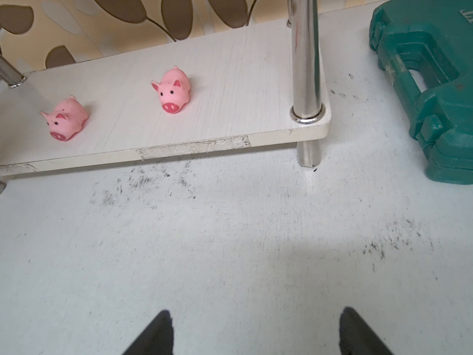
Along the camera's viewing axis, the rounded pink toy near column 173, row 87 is 26.3 cm out.
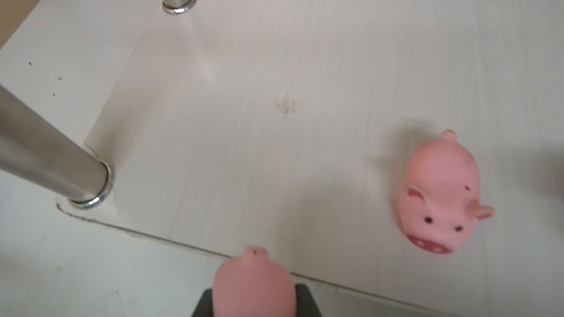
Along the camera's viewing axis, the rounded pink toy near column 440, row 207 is 13.6 cm out.
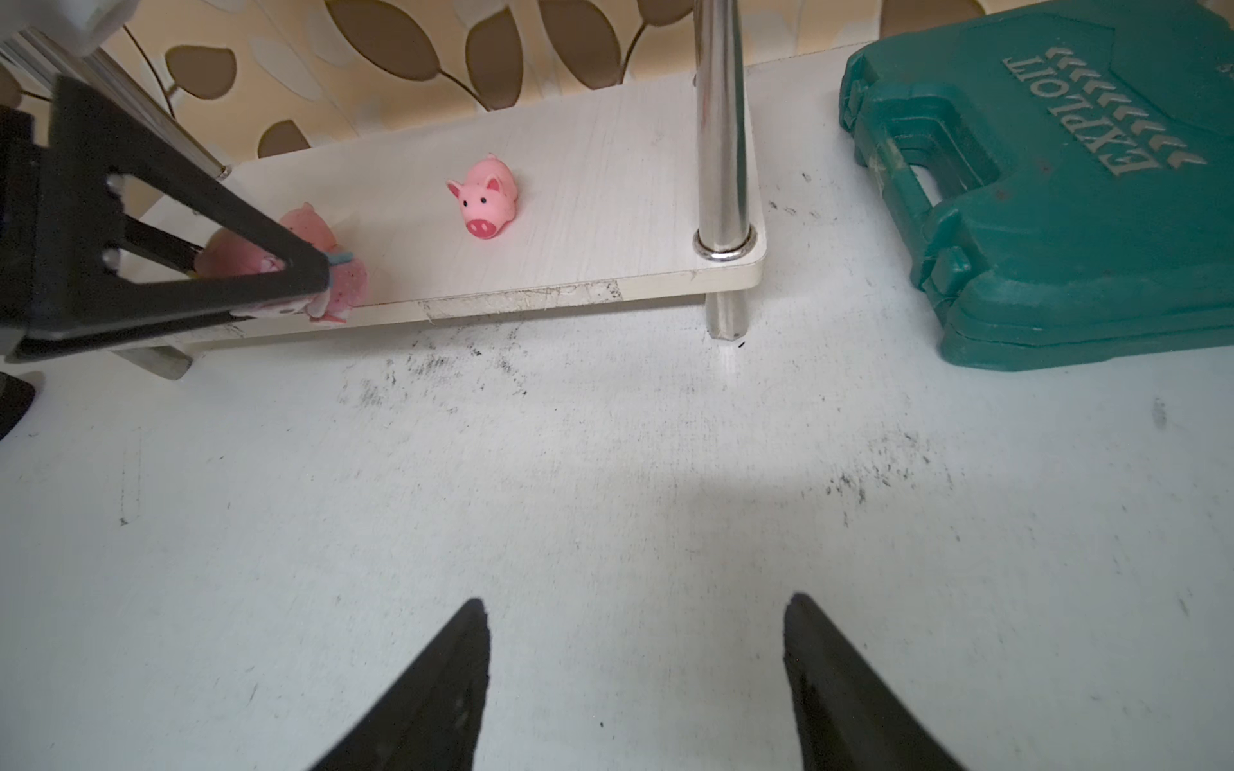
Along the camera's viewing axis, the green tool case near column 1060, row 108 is 22.6 cm out.
